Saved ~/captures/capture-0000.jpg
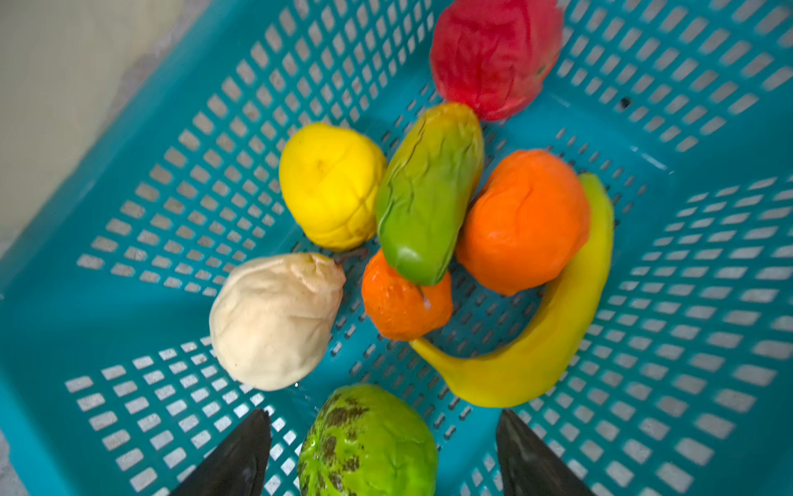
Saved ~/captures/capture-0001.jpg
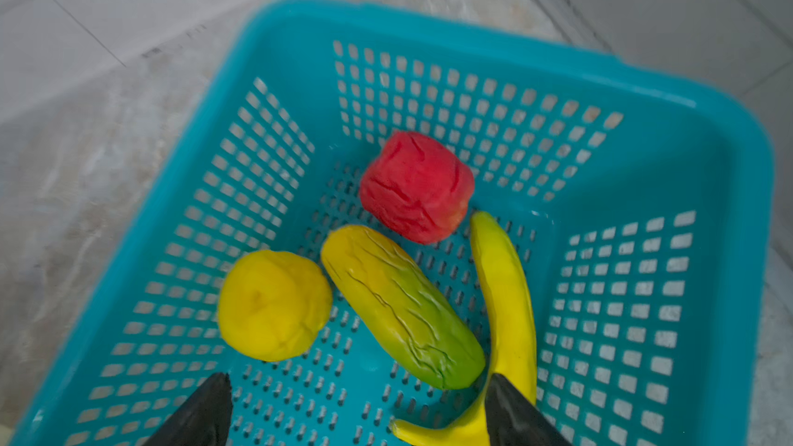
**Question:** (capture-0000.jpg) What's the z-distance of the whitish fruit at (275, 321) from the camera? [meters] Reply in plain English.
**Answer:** Roughly 0.143 m.

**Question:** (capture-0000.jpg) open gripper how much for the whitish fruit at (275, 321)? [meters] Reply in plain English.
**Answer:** About 0.067 m across.

